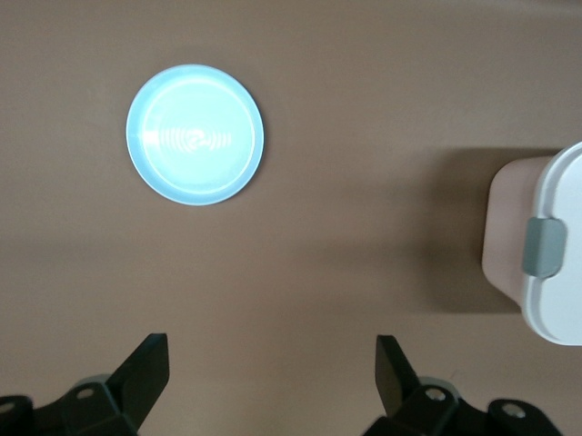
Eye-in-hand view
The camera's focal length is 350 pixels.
The estimated depth of the blue plate from the camera is 489 mm.
The estimated width of the blue plate is 184 mm.
